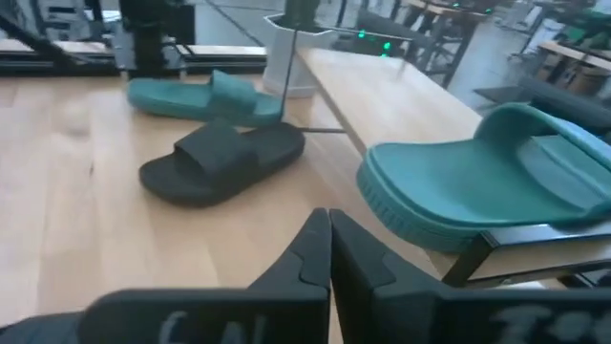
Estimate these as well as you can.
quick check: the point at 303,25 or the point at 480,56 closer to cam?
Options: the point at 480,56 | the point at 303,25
the point at 303,25
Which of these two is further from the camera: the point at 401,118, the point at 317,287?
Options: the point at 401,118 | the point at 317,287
the point at 401,118
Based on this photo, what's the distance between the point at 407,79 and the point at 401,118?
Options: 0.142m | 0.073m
0.142m
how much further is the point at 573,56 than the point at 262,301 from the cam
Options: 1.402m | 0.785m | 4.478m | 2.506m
2.506m
